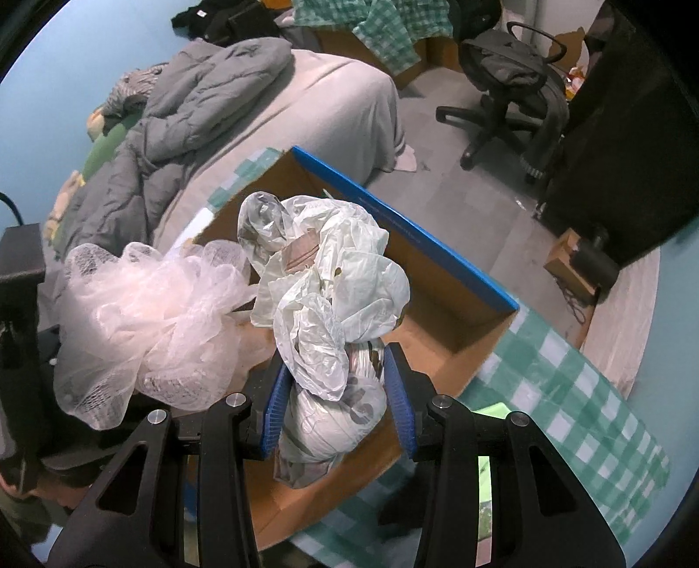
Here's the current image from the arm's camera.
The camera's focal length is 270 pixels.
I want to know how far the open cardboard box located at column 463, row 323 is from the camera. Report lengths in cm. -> ~23.1cm
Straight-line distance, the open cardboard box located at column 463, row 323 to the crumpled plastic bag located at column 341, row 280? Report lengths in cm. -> ~18.0cm
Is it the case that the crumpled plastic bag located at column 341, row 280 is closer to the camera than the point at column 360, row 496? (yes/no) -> Yes
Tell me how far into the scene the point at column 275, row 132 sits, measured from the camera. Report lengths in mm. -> ~717mm
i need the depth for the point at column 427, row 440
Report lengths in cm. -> ~6.2cm
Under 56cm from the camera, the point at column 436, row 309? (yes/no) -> Yes
